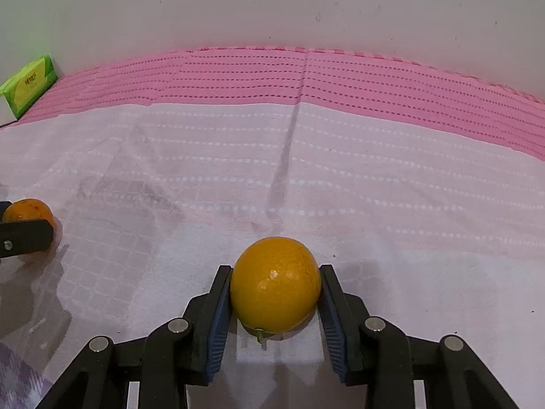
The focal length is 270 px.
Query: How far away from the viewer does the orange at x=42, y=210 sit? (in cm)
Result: 12.6 cm
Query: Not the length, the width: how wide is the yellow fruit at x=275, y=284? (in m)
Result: 0.034 m
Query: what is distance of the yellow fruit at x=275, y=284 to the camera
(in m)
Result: 0.092 m
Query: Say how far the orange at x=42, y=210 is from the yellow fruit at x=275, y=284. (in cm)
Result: 15.3 cm
